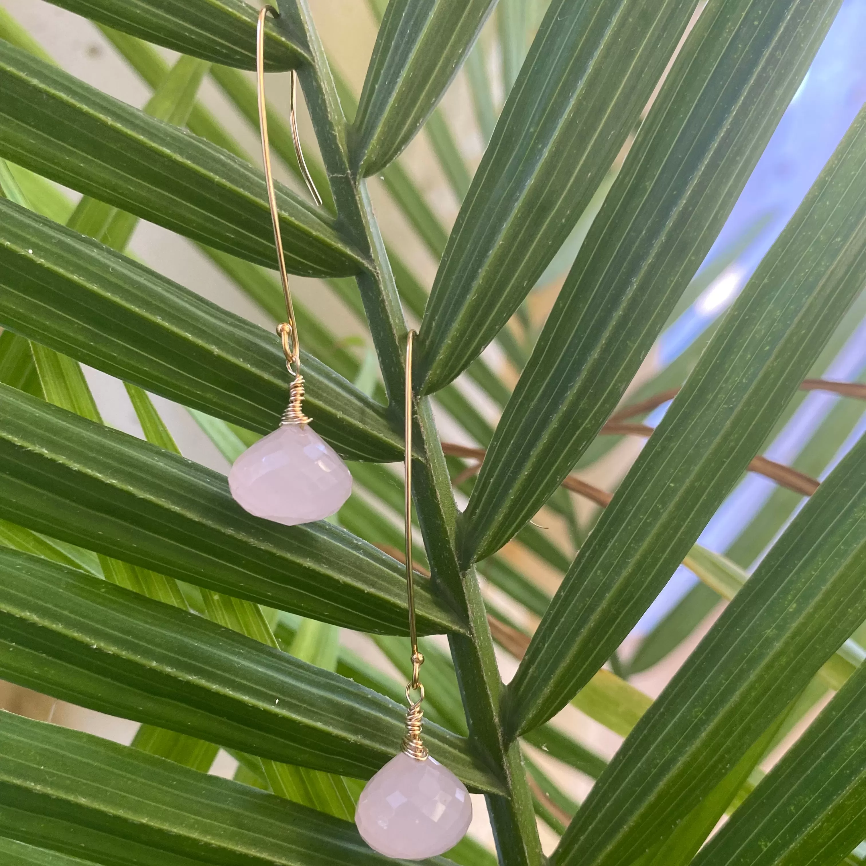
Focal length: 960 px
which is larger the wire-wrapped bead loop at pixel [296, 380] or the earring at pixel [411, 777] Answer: earring
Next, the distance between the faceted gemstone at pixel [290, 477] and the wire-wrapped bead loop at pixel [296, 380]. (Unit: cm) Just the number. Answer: 1.0
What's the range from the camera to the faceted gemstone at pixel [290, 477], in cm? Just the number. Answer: 9.4
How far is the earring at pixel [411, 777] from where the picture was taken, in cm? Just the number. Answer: 9.8
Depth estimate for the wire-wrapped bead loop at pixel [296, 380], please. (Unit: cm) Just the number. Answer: 9.6
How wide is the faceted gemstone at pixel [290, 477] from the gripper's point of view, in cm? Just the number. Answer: 1.2
